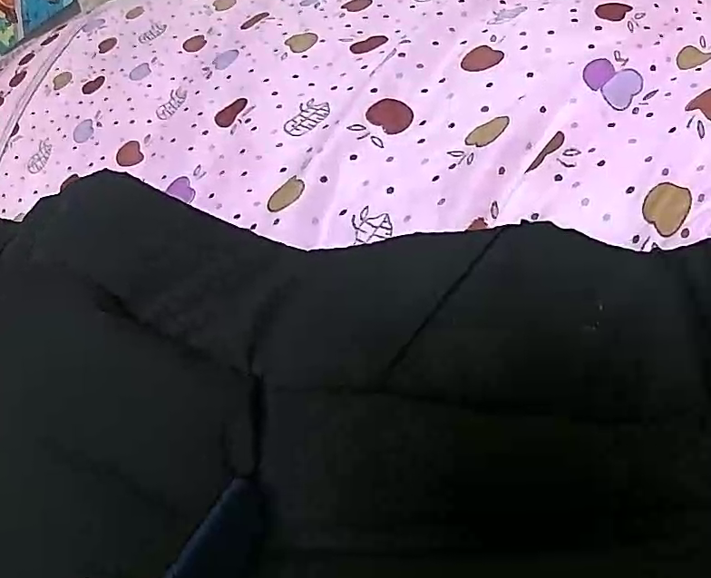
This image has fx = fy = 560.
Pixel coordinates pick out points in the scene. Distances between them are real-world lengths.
How far does the point at (337, 94) sit from the point at (346, 543)?
About 7.7 inches
How far does the camera sit from the point at (196, 318)?
About 5.8 inches
Is the point at (706, 156) nearer than 2 inches to the camera or not? (yes/no)
No
Does the camera see the point at (64, 229) from a shorter distance than the point at (125, 132)? (yes/no)
Yes
Estimate, in the real 3D scene, the distance from the point at (196, 318) to the point at (125, 132).
About 7.6 inches
Can you tell how far the point at (337, 94) is from the camera?
About 9.7 inches
Looking at this photo, is the point at (346, 543) farther from the camera than the point at (368, 56)? (yes/no)
No
